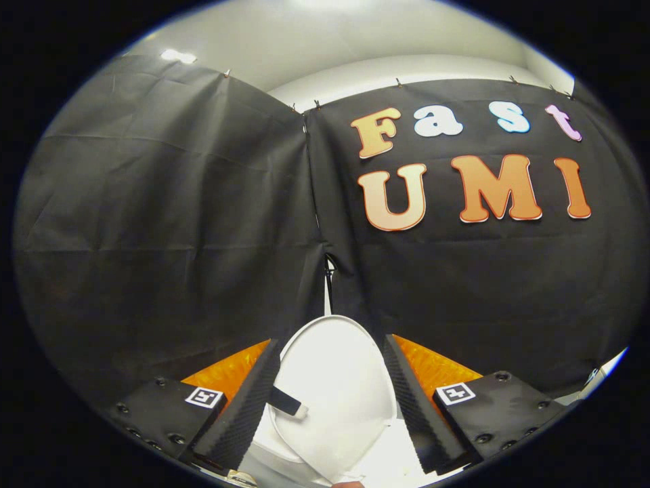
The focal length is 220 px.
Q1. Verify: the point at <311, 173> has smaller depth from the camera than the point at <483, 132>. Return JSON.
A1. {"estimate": false}

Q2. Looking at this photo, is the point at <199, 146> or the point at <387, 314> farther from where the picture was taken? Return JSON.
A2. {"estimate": "point at <387, 314>"}

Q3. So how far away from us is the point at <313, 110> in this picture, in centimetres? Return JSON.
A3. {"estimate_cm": 137.6}

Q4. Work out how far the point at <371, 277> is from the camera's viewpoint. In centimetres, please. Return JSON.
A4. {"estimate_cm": 116.5}

